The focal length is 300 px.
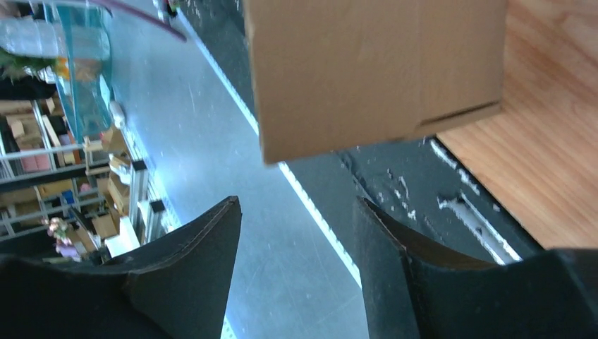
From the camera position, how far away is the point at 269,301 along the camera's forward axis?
1.219 ft

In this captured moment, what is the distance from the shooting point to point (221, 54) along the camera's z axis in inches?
12.84

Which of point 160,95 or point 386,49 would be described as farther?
point 160,95

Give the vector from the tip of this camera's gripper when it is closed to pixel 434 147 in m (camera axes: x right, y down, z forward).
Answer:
(0.088, -0.030, 0.030)

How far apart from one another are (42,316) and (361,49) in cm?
8.3

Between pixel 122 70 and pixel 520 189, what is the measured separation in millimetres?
714

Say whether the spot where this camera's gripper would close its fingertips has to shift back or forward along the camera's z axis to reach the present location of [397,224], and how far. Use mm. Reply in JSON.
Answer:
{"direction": "back", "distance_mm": 46}

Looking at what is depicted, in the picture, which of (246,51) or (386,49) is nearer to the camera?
(386,49)

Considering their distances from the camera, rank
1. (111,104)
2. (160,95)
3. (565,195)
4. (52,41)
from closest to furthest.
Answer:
(565,195), (160,95), (52,41), (111,104)

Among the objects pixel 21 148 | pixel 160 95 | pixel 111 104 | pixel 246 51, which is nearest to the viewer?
pixel 246 51

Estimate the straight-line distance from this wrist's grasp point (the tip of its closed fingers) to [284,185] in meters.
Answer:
0.144

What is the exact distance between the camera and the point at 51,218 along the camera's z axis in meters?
3.224

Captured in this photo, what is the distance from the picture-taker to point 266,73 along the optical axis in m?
0.073

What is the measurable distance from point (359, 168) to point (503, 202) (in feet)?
0.301

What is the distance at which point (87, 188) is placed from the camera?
3427 millimetres

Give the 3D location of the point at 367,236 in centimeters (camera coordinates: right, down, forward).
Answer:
(2.6, 2.5, 11.1)

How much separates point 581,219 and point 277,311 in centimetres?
31.1

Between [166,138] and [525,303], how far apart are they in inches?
21.60

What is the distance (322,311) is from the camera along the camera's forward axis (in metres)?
0.295

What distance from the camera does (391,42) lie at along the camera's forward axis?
85 mm

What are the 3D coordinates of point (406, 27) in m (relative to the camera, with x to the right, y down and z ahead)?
(0.032, -0.041, 0.087)

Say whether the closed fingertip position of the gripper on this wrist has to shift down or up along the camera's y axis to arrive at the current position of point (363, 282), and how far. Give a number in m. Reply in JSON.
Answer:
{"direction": "down", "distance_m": 0.027}

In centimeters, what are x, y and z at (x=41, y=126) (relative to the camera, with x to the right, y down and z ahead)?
(-271.4, -44.6, 319.8)

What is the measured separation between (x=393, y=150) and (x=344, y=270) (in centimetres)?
11.8

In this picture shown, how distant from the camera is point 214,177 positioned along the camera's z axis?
0.408m

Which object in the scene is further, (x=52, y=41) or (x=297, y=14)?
(x=52, y=41)

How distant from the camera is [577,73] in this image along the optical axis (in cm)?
12.7
